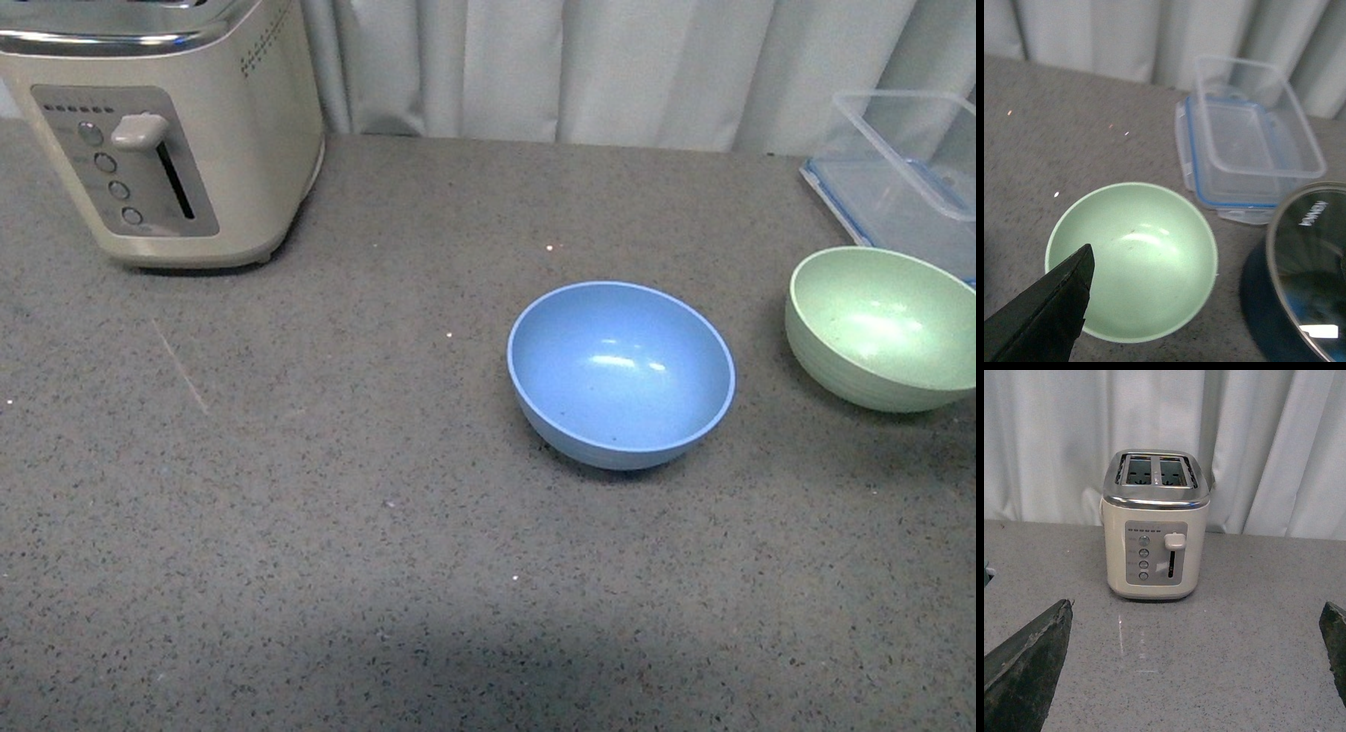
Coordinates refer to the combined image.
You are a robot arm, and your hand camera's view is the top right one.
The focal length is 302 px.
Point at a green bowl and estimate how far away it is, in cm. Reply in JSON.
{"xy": [1131, 260], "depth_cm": 28.4}
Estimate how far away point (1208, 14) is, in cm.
39.5
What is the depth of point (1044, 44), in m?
0.432
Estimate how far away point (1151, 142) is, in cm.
39.9
